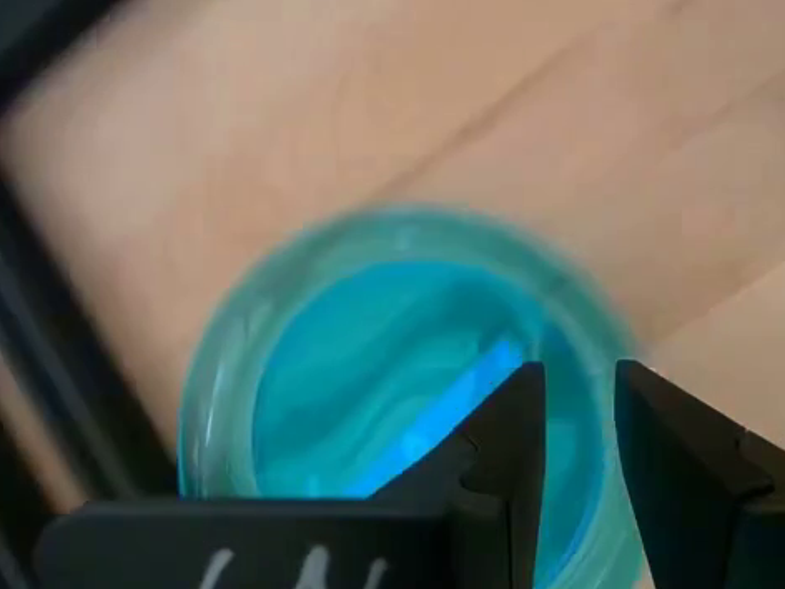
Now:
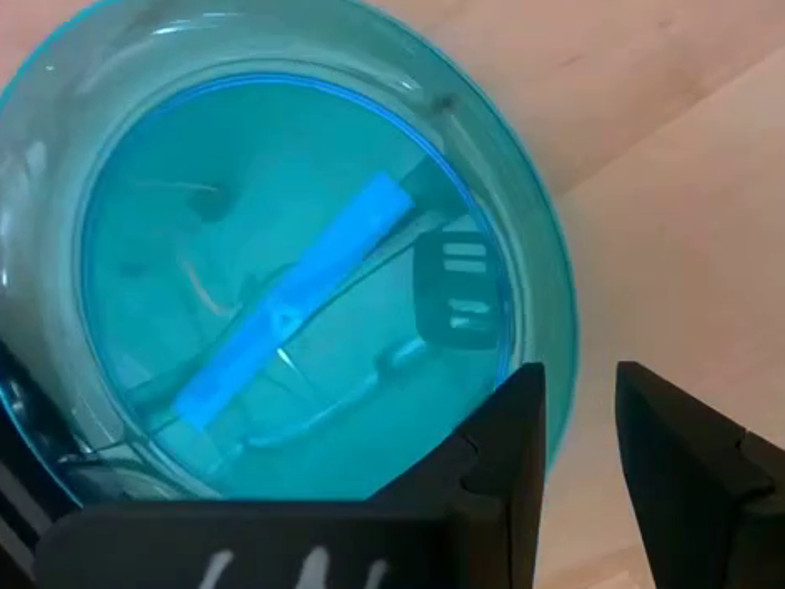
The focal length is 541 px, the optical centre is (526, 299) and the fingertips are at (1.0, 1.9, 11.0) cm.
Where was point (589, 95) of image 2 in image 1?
[666, 277]
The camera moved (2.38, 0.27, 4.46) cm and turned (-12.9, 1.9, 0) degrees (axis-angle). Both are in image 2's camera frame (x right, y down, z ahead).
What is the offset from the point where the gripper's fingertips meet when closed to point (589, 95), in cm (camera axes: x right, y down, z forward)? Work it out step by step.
Match in image 1: (666, 277)
Lens distortion: small
With the camera's turn undone = (666, 277) rotated by (12.9, -1.9, 0) degrees = (652, 152)
Parallax in x = 652 - 589 = 63 px
Pixels from centre = 652 - 526 = 126 px
Depth = (focal length * move right - pixels from centre * move ahead) / parallax = (541 * 2.38 - 126 * 4.46) / 63 = (1287.58 - 561.96) / 63 = 725.62 / 63 = 11.5 cm
Right of the camera = (x - centre x) * depth / focal length = (589 - 526) * 11.5 / 541 = 1.3 cm
Down from the camera = (y - centre y) * depth / focal length = (95 - 299) * 11.5 / 541 = -4.3 cm
Offset = (right, down, depth) - fingertips = (1.3, -4.3, 11.5) - (1.0, 1.9, 11.0) = (0.3, -6.2, 0.5) cm
Would the fingertips close on that exact spot? no
